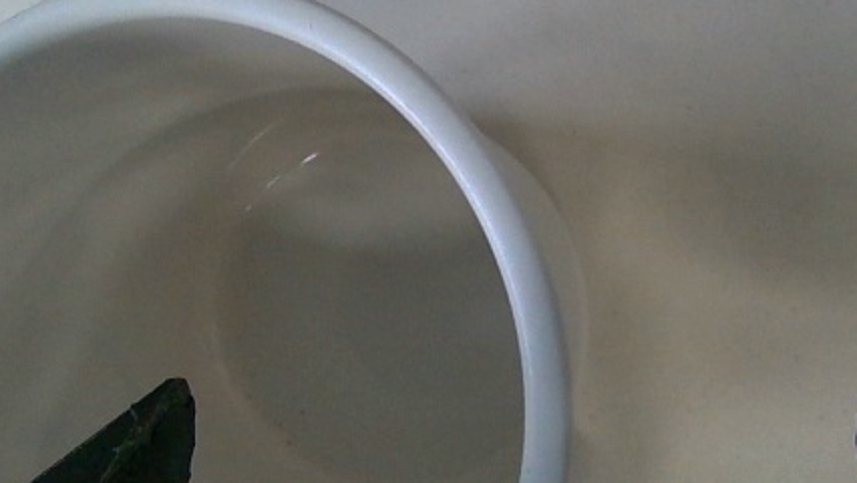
**Which way is the mug near (172, 176) from the fingertips, left or right, and how far?**
Left by 6.2 centimetres

**How far forward of the tool tip is the mug near (172, 176), along the tool axis?**
5.8 centimetres

